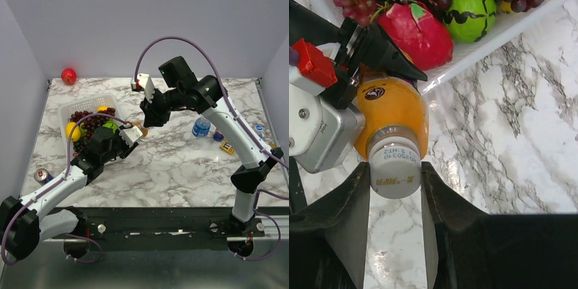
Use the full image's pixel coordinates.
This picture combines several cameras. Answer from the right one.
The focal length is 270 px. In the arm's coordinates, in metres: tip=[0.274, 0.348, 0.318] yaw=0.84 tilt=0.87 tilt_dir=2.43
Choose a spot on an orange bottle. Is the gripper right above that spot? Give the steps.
Orange bottle: at (390, 107)
Where the gripper would land: (396, 167)
Offset right in the image ≈ -0.005 m
Offset up in the image ≈ 0.036 m
Image right, in the arm's axes = (cos(yaw), sin(yaw)) = (cos(0.84), sin(0.84)) = (0.667, 0.745)
Image up, in the arm's axes = (-sin(yaw), cos(yaw)) = (-0.745, 0.667)
Move = offset right × image right + offset up × image up = -0.005 × (0.667, 0.745) + 0.036 × (-0.745, 0.667) = (-0.030, 0.020) m
Target = tip + move = (0.274, 0.348) + (-0.030, 0.020) = (0.244, 0.368) m
Length of the move = √((-0.030)² + 0.020²) = 0.036 m
Lined up (within 0.02 m)? 0.036 ≥ 0.02, so no
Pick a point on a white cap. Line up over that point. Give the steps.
White cap: at (394, 161)
Where the gripper would land: (396, 167)
Offset right in the image ≈ 0.000 m
Offset up in the image ≈ 0.005 m
Image right, in the arm's axes = (cos(yaw), sin(yaw)) = (cos(0.84), sin(0.84)) = (0.667, 0.745)
Image up, in the arm's axes = (-sin(yaw), cos(yaw)) = (-0.745, 0.667)
Move = offset right × image right + offset up × image up = 0.000 × (0.667, 0.745) + 0.005 × (-0.745, 0.667) = (-0.004, 0.003) m
Target = tip + move = (0.274, 0.348) + (-0.004, 0.003) = (0.270, 0.351) m
Length of the move = √((-0.004)² + 0.003²) = 0.005 m
Lined up before moving (within 0.02 m)? 0.005 < 0.02, so yes
